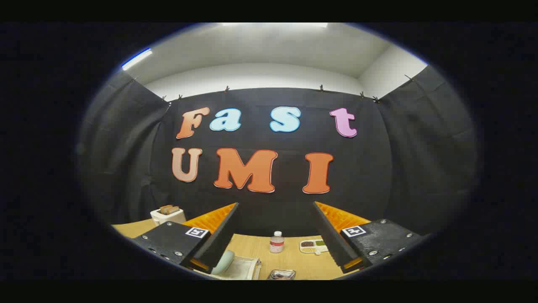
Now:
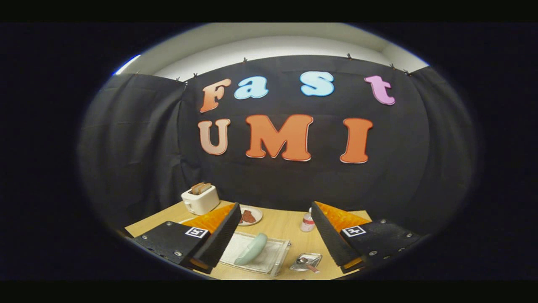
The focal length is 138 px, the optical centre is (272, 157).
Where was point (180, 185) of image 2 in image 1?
[149, 205]
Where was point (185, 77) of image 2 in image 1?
[170, 97]
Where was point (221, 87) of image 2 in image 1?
[199, 115]
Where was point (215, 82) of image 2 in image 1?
[195, 109]
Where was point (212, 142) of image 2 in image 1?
[183, 170]
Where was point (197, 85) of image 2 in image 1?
[179, 109]
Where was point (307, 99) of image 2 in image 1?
[274, 135]
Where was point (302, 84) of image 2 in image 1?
[272, 120]
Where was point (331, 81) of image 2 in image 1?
[298, 117]
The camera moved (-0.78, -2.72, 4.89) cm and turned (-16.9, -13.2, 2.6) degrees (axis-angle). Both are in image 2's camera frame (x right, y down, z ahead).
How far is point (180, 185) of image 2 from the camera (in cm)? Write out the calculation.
Match in image 1: (149, 205)
Lens distortion: too large to triangulate
Depth ~ 93.3 cm
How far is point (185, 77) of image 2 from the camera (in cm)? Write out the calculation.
Match in image 1: (170, 97)
Lens distortion: too large to triangulate
Depth ~ 83.0 cm
